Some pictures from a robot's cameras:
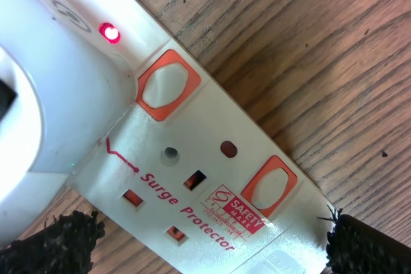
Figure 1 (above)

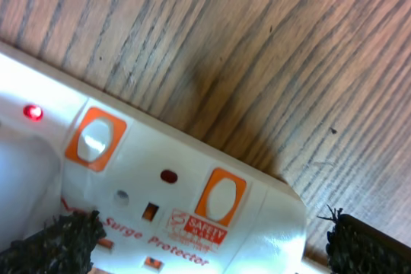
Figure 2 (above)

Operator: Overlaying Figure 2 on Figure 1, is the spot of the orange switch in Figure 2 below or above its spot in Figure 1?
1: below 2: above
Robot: 1
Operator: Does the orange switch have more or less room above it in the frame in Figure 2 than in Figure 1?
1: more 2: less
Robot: 1
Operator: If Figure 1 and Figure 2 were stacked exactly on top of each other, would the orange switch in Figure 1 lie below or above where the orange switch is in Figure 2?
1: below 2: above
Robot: 2
